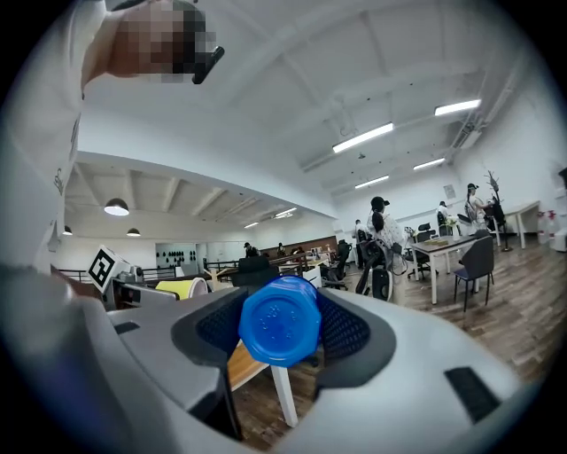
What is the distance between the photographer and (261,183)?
7.421ft

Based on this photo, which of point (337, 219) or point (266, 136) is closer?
point (266, 136)

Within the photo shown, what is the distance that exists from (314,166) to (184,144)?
3.23m

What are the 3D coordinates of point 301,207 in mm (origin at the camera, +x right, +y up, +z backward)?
(416, 417, -3307)

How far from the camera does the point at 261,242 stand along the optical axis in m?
6.38

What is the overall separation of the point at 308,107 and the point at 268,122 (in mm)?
844

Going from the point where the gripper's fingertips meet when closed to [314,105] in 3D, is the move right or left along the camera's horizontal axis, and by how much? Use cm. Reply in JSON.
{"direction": "right", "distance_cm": 55.2}

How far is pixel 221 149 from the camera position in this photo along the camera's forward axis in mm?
1713

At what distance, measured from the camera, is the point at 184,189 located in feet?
13.07

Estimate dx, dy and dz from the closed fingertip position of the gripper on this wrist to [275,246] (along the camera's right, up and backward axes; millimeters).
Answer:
(-417, -991, -6066)

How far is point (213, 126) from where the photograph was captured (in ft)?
5.43

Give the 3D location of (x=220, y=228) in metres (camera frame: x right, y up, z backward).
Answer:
(-3.247, -0.231, -6.304)

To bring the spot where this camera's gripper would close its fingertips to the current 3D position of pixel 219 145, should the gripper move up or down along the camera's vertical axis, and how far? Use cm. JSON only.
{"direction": "up", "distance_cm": 120.4}

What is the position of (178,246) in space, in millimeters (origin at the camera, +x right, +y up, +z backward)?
(-5282, -1110, -5563)

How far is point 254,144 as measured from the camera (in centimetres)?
232.8

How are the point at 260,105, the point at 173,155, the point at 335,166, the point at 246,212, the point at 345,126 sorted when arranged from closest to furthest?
the point at 173,155 → the point at 260,105 → the point at 345,126 → the point at 335,166 → the point at 246,212

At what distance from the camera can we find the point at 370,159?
351.7 centimetres

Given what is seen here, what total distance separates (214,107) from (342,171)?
13.078 feet

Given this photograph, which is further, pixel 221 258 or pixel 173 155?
pixel 221 258

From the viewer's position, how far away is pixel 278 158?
114.01 inches

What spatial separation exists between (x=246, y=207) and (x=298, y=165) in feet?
10.79

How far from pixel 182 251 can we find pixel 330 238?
717.0cm

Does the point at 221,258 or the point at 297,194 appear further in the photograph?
the point at 221,258

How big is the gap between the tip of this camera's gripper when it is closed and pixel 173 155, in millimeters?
1841

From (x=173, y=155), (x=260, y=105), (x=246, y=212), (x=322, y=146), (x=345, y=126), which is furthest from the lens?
(x=246, y=212)

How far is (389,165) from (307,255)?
13.816 feet

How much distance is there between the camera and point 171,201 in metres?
4.43
